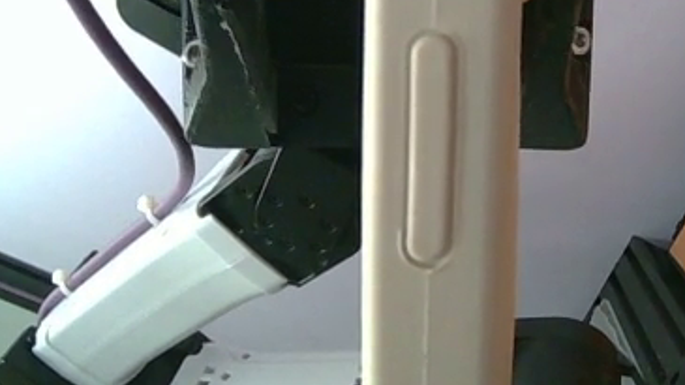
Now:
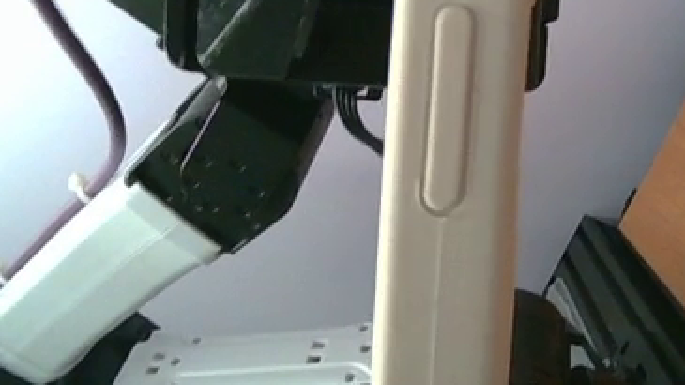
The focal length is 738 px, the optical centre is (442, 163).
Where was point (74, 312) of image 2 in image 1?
[130, 324]
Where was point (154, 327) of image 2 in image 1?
[205, 338]
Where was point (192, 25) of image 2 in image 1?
moved
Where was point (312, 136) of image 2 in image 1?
moved
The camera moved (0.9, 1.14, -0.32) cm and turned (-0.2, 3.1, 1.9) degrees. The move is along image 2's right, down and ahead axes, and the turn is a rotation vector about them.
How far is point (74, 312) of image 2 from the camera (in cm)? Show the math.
In image 1: (130, 324)
Lens distortion: small
With the camera's turn undone = (130, 324) rotated by (0.2, -3.1, -1.9) degrees = (88, 336)
Disparity in y = 336 - 312 = 24 px
Pixels from centre = 336 - 163 = 173 px
Depth = (focal length × move down - pixels from centre × move ahead) / disparity = (738 × 1.14 - 173 × (-0.32)) / 24 = (841.32 - (-55.36)) / 24 = 896.68 / 24 = 37.4 cm
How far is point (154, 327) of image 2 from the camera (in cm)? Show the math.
In image 1: (205, 338)
Lens distortion: small
With the camera's turn undone = (205, 338) rotated by (0.2, -3.1, -1.9) degrees = (166, 347)
Disparity in y = 347 - 327 = 20 px
Pixels from centre = 347 - 163 = 184 px
Depth = (focal length × move down - pixels from centre × move ahead) / disparity = (738 × 1.14 - 184 × (-0.32)) / 20 = (841.32 - (-58.88)) / 20 = 900.2 / 20 = 45.0 cm
